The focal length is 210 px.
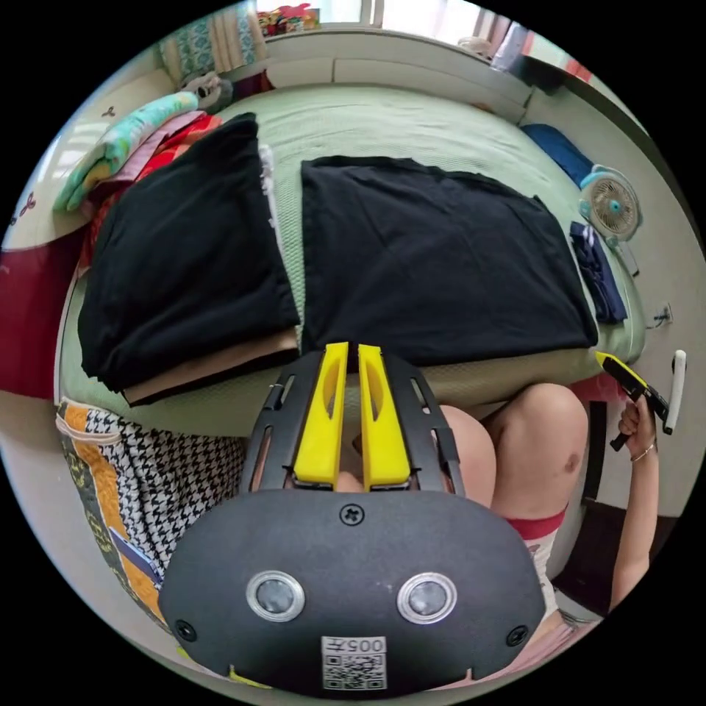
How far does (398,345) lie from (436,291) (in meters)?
0.113

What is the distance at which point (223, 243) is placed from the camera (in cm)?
20.2

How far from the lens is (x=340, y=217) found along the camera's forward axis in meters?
0.323

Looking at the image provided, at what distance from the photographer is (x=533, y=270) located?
33.4cm

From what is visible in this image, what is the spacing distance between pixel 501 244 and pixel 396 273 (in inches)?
10.42

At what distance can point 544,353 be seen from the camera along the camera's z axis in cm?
31.2

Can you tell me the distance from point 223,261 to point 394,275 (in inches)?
9.92

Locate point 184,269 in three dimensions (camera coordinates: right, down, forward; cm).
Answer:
(-21.1, -10.8, 18.4)

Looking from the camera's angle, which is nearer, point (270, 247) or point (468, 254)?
point (270, 247)

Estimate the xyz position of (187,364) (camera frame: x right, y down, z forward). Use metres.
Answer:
(-0.227, 0.008, 0.220)

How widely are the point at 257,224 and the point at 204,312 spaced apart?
13.0 centimetres

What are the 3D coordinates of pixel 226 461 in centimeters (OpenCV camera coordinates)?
(-45.9, 35.7, 58.3)

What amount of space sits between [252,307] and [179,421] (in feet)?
0.925

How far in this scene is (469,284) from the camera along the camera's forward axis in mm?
319

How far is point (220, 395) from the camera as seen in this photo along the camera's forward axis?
0.280 m

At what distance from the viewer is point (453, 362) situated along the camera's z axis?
0.313m

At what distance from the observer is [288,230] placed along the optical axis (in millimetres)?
315

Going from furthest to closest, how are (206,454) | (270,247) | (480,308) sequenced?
(206,454) > (480,308) > (270,247)

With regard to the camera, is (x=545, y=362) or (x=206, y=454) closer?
(x=545, y=362)

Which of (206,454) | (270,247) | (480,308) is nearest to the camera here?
(270,247)

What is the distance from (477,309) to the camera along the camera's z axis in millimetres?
314

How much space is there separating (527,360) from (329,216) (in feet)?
1.480
